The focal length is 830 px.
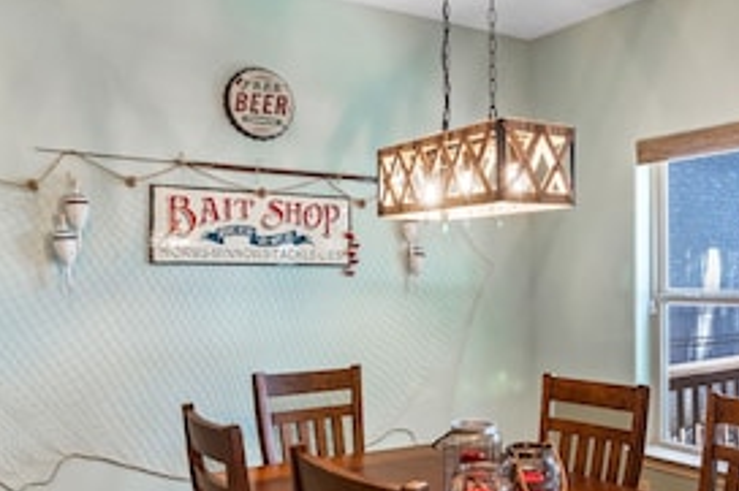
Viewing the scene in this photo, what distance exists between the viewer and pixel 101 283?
10.8ft

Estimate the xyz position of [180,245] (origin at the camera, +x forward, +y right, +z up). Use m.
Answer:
(3.43, -0.74, -0.01)

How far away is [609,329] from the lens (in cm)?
383

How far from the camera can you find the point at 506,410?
4186mm

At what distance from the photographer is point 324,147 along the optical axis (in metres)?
3.77

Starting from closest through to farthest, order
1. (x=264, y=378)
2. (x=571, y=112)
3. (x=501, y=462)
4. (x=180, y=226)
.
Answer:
(x=501, y=462)
(x=264, y=378)
(x=180, y=226)
(x=571, y=112)

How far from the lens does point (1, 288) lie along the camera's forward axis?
3135 mm

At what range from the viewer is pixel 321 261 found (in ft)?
12.2

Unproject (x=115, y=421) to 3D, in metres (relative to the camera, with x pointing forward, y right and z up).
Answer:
(3.28, -0.96, -0.69)

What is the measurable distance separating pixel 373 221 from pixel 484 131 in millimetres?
1851

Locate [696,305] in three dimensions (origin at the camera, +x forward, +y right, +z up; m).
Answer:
(3.54, 1.45, -0.26)

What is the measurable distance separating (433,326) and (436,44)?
4.46ft

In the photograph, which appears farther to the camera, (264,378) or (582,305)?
(582,305)

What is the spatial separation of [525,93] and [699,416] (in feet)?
6.16

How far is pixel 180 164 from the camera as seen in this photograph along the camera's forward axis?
11.3ft

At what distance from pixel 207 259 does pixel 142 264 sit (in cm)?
25

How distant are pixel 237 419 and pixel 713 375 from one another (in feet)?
6.73

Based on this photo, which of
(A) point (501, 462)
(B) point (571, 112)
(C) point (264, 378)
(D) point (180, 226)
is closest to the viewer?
(A) point (501, 462)

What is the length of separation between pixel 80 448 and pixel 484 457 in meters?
1.82

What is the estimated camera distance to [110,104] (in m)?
3.35

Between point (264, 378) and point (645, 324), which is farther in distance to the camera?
point (645, 324)

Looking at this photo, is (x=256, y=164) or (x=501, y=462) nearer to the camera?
(x=501, y=462)

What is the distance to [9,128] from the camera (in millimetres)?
3196
